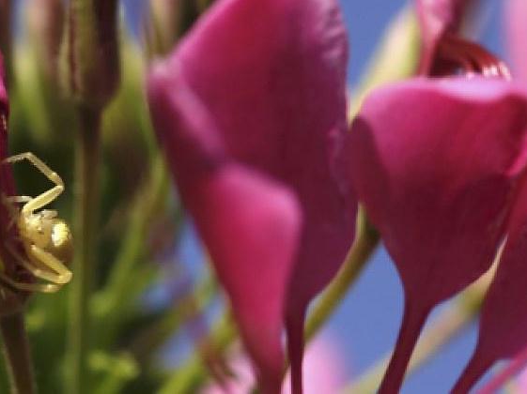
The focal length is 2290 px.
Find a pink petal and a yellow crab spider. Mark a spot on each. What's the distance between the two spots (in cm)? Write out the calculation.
Pink petal: at (231, 219), depth ~ 12.1 cm
Yellow crab spider: at (43, 232), depth ~ 14.0 cm
Gap across the image ~ 1.1 cm
Depth gap = 14.0 - 12.1 = 1.9 cm
Total distance = sqrt(gap across the image**2 + depth gap**2) = sqrt(1.1**2 + 1.9**2) = 2.2 cm
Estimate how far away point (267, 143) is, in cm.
13.1
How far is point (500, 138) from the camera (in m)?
0.133
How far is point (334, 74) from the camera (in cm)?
13.1
